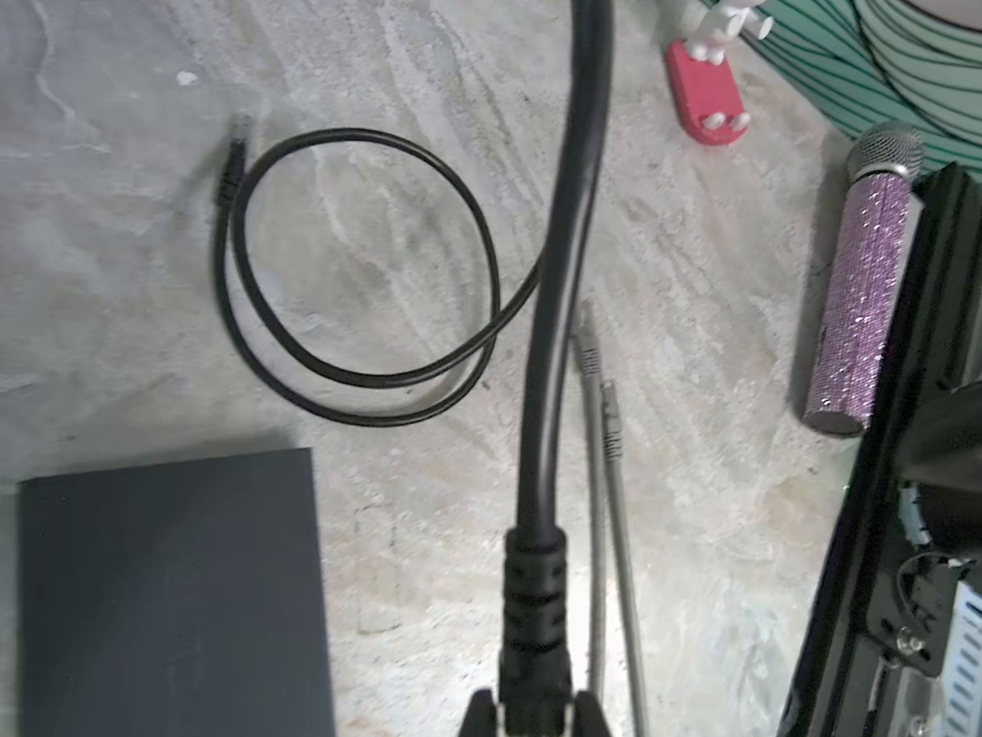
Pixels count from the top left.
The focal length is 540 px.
max dimension of the glittery microphone at [887, 153]	23.2 centimeters
